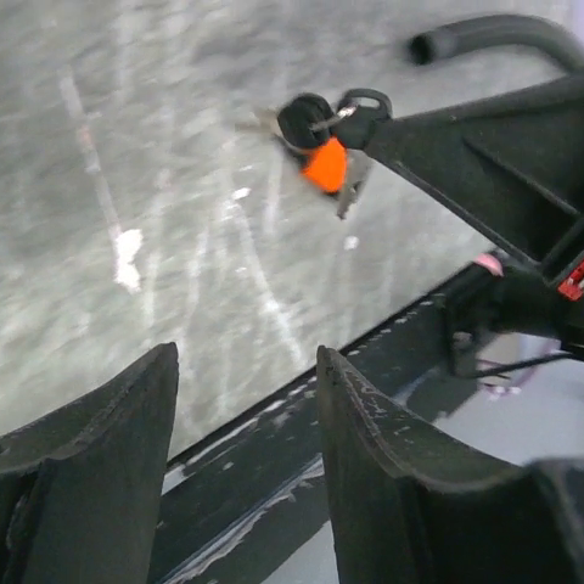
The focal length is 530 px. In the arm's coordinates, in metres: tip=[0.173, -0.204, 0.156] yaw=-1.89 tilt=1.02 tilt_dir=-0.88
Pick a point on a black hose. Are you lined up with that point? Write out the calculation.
Black hose: at (478, 33)
Where the gripper would land, going straight down: (62, 310)
Error right in the image ≈ 0.331 m
Error up in the image ≈ 0.213 m
Image right, in the arm's axes = (cos(yaw), sin(yaw)) = (cos(-1.89), sin(-1.89)) = (-0.314, -0.949)
Image up, in the arm's axes = (-sin(yaw), cos(yaw)) = (0.949, -0.314)
Move = error right × image right + error up × image up = 0.331 × (-0.314, -0.949) + 0.213 × (0.949, -0.314) = (0.098, -0.381) m
New position = tip + move = (0.173, -0.204) + (0.098, -0.381) = (0.271, -0.585) m
Length of the move = √(0.098² + (-0.381)²) = 0.393 m
Lined up (within 0.02 m)? 0.393 ≥ 0.02, so no
